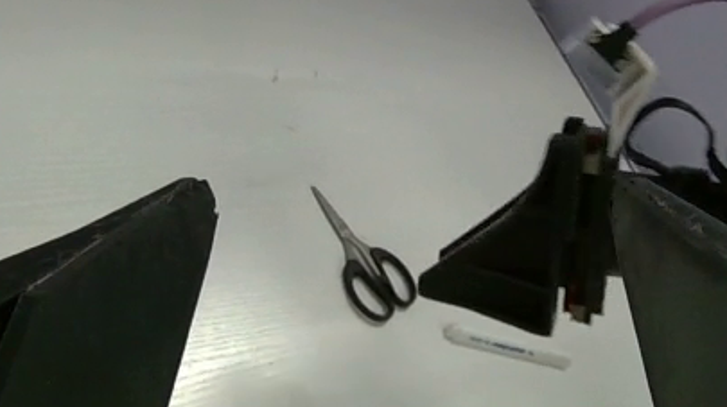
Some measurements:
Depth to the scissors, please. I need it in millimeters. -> ~530 millimeters
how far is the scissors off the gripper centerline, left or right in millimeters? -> 44 millimeters left
